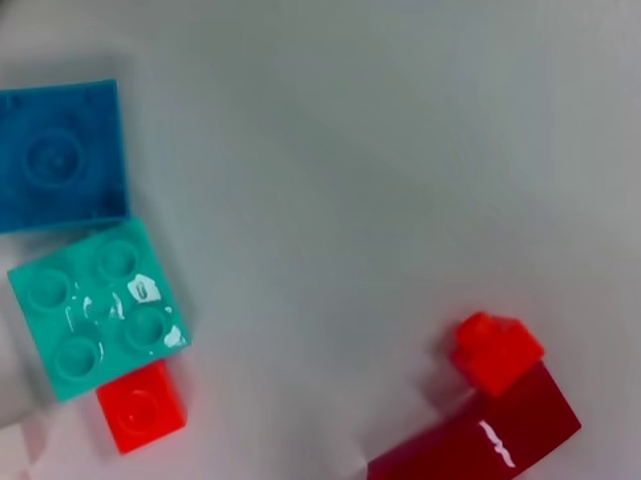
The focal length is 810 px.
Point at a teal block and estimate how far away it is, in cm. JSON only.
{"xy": [96, 306], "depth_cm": 17.8}
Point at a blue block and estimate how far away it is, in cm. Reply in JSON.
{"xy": [51, 156], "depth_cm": 18.2}
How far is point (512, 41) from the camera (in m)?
0.202
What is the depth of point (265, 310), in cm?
19.1
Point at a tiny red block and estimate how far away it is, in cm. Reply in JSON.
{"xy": [141, 404], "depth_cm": 17.7}
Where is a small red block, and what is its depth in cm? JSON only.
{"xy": [496, 351], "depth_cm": 18.4}
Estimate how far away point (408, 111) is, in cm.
19.8
